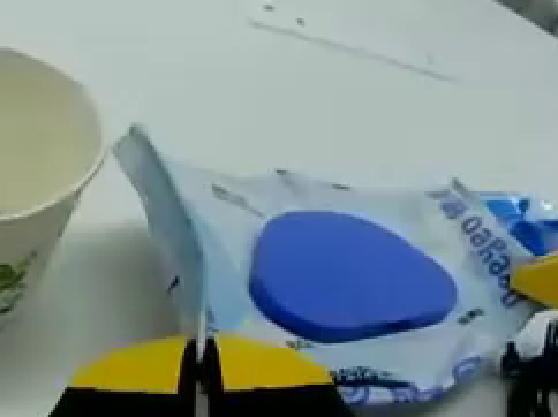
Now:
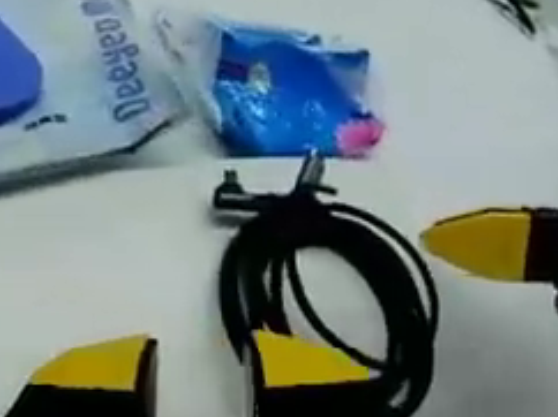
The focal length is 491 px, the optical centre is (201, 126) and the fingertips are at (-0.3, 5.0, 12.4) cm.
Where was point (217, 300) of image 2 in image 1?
out of view
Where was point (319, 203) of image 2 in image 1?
out of view
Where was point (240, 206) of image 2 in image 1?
[514, 368]
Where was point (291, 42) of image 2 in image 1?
[515, 212]
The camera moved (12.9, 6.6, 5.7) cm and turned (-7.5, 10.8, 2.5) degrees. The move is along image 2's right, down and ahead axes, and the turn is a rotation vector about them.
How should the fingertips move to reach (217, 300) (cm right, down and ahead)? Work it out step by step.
Same point in image 1: out of view, so can't triangulate
Estimated depth: about 17.6 cm
Right of the camera: about 0.6 cm
Down from the camera: about 6.5 cm
Offset = (right, down, depth) - fingertips = (0.6, 6.5, 17.6) - (-0.3, 5.0, 12.4) = (0.9, 1.5, 5.2) cm
Is that point where the fingertips would close? no
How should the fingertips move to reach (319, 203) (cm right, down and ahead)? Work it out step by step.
Same point in image 1: out of view, so can't triangulate
Estimated depth: about 21.2 cm
Right of the camera: about 5.3 cm
Down from the camera: about 3.4 cm
Offset = (right, down, depth) - fingertips = (5.3, 3.4, 21.2) - (-0.3, 5.0, 12.4) = (5.6, -1.6, 8.8) cm
Is that point where the fingertips would close? no
